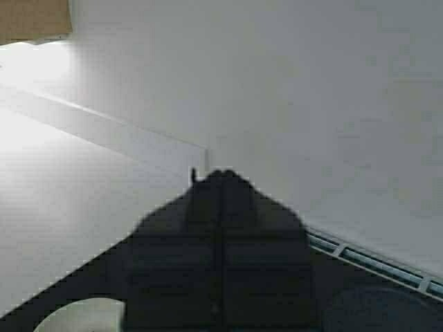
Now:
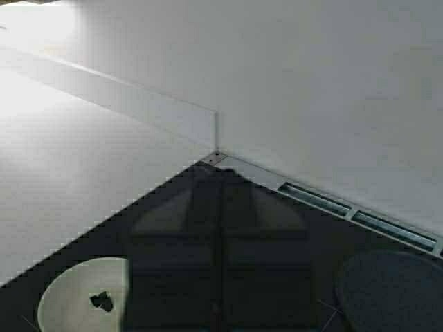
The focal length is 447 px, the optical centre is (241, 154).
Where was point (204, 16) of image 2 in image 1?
[196, 58]
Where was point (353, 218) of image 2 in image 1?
[342, 256]
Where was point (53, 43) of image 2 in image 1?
[49, 83]
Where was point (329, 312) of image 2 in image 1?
out of view
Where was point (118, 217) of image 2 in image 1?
[109, 256]
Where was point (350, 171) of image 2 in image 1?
[340, 208]
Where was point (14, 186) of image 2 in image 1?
[5, 225]
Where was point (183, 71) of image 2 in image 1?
[176, 110]
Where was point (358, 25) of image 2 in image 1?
[344, 67]
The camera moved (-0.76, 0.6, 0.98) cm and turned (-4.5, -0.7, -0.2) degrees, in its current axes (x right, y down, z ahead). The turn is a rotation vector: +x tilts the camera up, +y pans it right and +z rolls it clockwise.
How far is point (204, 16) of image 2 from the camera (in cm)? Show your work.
In image 1: (196, 58)
Lens distortion: small
Corrected for the turn = (196, 58) rotated by (4.5, 0.7, 0.2) degrees = (201, 21)
Shift in y = 21 - 16 = 5 px, too small to triangulate
Depth by eye ~ 92.1 cm
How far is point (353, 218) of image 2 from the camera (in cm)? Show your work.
In image 1: (342, 256)
Lens distortion: small
Corrected for the turn = (342, 256) rotated by (4.5, 0.7, 0.2) degrees = (346, 220)
Shift in x = 346 - 353 = -7 px, too small to triangulate
Depth by eye ~ 84.6 cm
